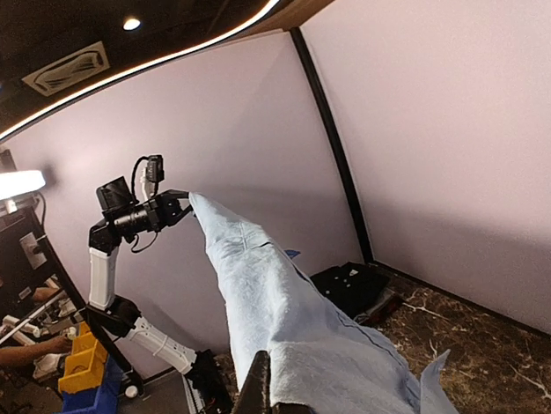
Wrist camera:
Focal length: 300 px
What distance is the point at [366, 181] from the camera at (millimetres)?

Roughly 1035 millimetres from the viewpoint.

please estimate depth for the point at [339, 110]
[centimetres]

Approximately 99.2 centimetres.

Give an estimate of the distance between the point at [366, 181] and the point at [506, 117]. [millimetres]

Somewhere around 582 millimetres.

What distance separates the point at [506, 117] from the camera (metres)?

The camera is 0.484 metres from the point at [506, 117].

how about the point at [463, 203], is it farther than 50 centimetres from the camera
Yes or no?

Yes

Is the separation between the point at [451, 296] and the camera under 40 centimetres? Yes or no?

No

